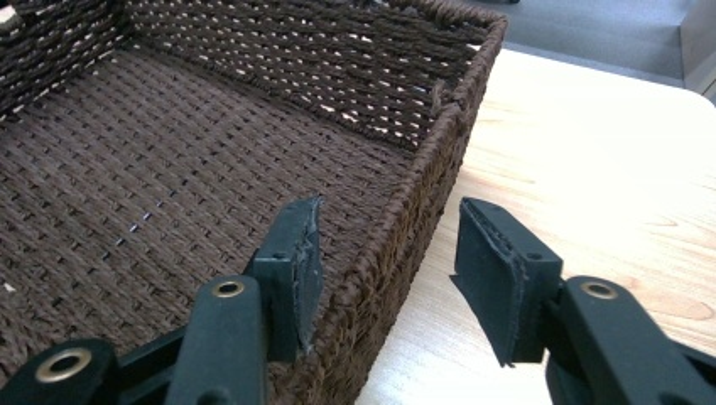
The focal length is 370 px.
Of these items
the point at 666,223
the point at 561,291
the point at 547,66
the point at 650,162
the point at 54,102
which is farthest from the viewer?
the point at 547,66

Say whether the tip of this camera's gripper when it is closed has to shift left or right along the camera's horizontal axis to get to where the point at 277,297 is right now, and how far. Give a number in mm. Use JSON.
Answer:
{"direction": "left", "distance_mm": 25}

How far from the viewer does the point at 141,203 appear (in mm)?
261

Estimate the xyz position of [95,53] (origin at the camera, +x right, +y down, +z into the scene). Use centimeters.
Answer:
(-24.9, -14.2, 34.6)

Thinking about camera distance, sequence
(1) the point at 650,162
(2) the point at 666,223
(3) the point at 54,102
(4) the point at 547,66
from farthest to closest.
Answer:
1. (4) the point at 547,66
2. (3) the point at 54,102
3. (1) the point at 650,162
4. (2) the point at 666,223

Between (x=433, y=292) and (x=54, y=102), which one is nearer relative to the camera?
(x=433, y=292)

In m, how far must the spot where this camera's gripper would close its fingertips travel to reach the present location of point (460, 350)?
0.135

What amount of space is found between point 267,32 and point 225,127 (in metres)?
0.083

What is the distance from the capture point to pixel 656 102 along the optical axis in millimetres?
340

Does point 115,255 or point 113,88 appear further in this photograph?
point 113,88

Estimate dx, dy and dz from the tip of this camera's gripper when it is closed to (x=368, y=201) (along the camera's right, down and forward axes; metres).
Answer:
(-0.001, -0.007, 0.148)

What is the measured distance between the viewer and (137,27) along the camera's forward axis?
364 mm

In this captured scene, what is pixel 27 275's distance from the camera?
229 millimetres

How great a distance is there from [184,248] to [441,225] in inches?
6.85

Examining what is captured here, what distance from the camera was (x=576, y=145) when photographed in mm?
308

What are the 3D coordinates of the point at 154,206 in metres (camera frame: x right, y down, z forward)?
(-0.143, 0.003, 0.259)

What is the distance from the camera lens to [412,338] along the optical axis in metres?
0.214

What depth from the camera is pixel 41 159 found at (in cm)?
28.5

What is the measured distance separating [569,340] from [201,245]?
0.225 m

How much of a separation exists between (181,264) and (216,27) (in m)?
0.204

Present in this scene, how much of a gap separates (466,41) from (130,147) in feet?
0.861

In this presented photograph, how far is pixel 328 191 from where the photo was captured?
0.873 feet

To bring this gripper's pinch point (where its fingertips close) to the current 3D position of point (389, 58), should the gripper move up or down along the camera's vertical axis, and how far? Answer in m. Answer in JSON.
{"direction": "up", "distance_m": 0.103}

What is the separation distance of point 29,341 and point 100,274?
4.7cm

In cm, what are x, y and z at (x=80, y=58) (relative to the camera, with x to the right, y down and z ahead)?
(-25.6, -13.3, 33.6)

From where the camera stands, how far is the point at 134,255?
236mm

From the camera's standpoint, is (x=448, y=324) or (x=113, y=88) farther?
(x=113, y=88)
